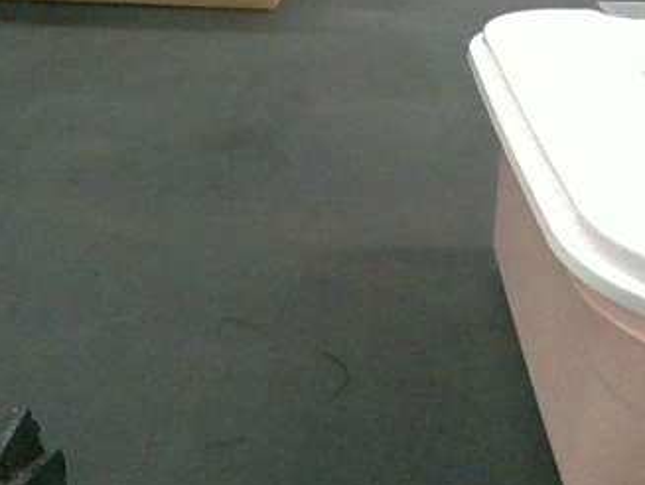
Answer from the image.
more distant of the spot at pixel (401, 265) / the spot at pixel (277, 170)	The spot at pixel (277, 170).
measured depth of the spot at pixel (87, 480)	37 centimeters.
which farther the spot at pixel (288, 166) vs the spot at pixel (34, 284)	The spot at pixel (288, 166).
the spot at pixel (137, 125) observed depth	77 centimeters.
